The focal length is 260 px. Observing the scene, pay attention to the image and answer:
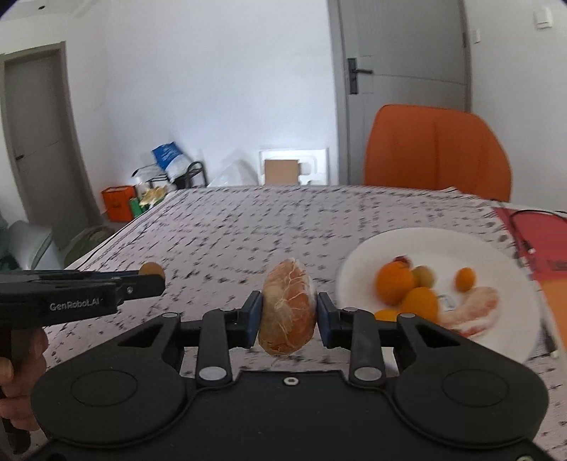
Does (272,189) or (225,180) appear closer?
(272,189)

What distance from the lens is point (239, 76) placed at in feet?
4.945

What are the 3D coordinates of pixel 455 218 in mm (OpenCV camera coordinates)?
(260, -25, 361)

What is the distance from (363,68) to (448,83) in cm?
54.3

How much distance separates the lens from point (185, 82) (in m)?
1.590

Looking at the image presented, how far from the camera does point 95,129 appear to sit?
6.300 feet

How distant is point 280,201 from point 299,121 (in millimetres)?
1308

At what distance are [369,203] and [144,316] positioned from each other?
1.223 feet

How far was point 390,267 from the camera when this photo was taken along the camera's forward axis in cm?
23.5

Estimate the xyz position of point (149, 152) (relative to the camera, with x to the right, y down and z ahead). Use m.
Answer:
(-1.221, -0.703, 1.956)

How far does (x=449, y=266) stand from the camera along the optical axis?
0.842 feet

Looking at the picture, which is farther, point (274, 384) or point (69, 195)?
point (69, 195)

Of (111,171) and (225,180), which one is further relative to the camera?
(111,171)

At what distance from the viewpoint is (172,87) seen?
1628mm

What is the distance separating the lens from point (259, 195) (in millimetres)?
505

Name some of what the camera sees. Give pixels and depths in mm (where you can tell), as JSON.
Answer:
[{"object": "black cable", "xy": [526, 243]}, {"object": "white plate", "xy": [361, 262], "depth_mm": 258}, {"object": "peeled pomelo segment", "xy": [287, 307], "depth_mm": 120}, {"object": "orange chair", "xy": [438, 152], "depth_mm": 664}, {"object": "small greenish fruit", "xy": [425, 277], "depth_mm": 230}]

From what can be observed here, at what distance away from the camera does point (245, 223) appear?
16.05 inches

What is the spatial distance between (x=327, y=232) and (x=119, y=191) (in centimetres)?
235.2
